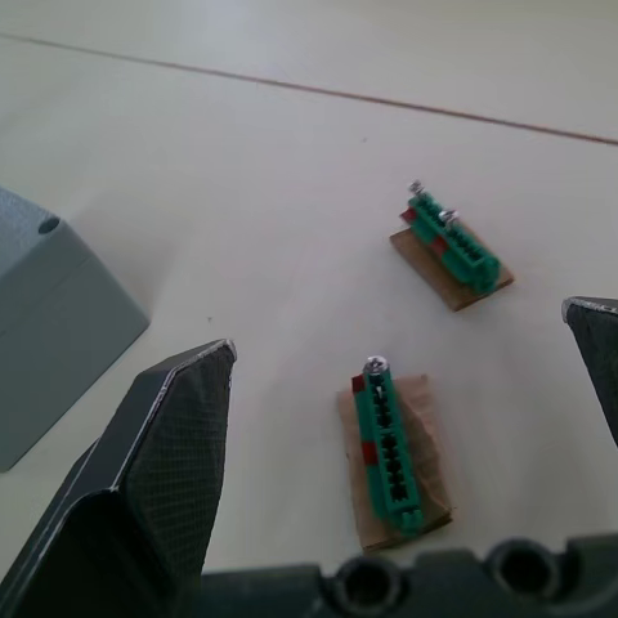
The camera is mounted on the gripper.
The small green terminal block at [392, 482]: how long? Answer in cm. Approx. 4.6 cm
